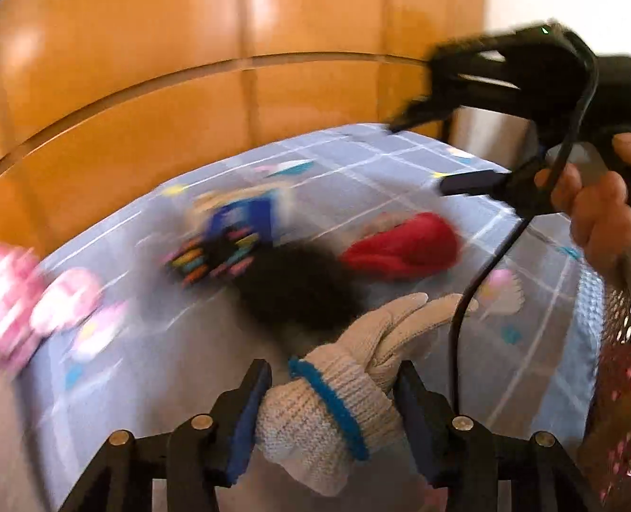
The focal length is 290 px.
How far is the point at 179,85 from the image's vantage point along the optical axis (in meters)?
0.355

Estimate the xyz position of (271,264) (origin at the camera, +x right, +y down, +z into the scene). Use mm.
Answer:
(-32, 6, 211)

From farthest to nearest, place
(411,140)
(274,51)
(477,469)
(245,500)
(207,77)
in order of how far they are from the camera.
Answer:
(411,140) → (274,51) → (207,77) → (245,500) → (477,469)

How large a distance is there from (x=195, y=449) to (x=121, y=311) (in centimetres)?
20.7

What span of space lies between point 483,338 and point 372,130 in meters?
0.496

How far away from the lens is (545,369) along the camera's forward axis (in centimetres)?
15.3

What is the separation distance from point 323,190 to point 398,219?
0.102 metres

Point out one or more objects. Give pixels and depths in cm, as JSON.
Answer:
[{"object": "knit work glove", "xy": [334, 399], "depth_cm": 8.2}]

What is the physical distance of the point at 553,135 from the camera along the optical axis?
10.2 cm

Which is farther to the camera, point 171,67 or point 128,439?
point 171,67

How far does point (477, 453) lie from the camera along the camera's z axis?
53mm

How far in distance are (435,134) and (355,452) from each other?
1.085 m

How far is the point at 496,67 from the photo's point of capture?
102 millimetres

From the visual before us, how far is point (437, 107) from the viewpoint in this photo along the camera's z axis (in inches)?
5.75

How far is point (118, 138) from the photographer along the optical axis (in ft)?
1.083

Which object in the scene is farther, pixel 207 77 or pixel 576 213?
pixel 207 77

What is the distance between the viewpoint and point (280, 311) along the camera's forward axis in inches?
7.82

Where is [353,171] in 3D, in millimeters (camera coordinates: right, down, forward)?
(51, -119, 395)
